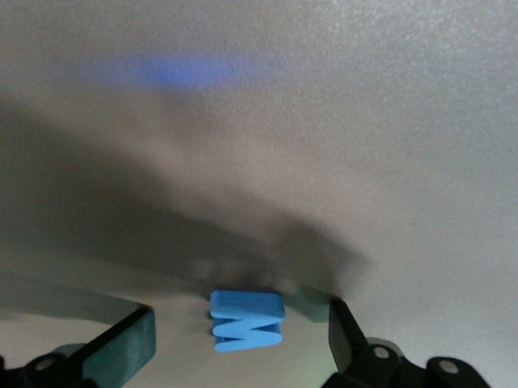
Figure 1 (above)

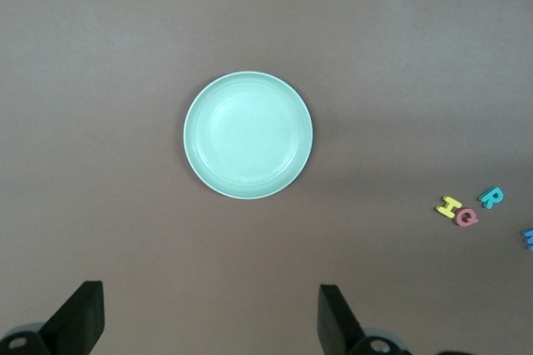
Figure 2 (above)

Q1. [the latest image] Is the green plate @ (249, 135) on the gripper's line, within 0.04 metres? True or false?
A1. false

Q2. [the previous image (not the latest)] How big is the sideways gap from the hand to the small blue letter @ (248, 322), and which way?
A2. 0.005 metres to the right

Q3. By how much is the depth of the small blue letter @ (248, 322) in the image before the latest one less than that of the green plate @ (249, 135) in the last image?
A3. 0.458 metres

